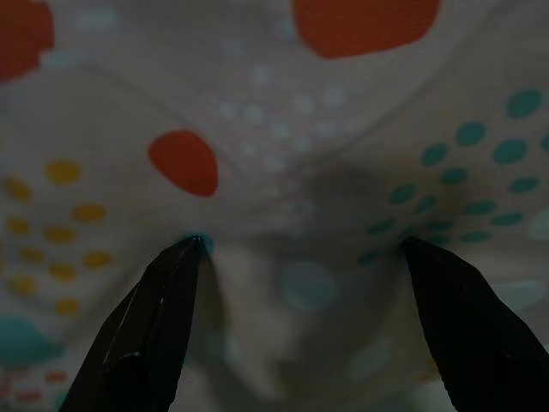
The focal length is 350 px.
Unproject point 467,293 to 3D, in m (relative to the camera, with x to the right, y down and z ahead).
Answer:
(0.044, 0.021, 0.079)

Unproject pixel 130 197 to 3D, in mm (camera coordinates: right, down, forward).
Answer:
(-38, -1, 90)

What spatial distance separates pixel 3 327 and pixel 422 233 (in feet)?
0.411

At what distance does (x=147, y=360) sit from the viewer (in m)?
0.068

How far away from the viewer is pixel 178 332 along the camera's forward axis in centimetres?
8.5

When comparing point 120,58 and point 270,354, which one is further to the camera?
point 270,354

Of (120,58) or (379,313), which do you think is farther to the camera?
(379,313)

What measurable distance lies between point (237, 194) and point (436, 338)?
0.065 metres

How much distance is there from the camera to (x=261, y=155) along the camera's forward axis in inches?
3.33

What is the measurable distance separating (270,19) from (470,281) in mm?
73

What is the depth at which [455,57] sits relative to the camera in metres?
0.076

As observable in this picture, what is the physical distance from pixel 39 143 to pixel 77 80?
19 mm

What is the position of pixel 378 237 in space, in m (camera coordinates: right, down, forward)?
(0.030, 0.011, 0.103)

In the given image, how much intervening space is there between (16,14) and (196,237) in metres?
0.062

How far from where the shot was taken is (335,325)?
0.116m

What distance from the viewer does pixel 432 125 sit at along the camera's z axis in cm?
8.3

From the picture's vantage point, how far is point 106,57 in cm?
6.9

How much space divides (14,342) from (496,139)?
0.148 metres

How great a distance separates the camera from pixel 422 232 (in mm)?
103

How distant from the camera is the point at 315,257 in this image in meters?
0.104

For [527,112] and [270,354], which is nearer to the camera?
[527,112]
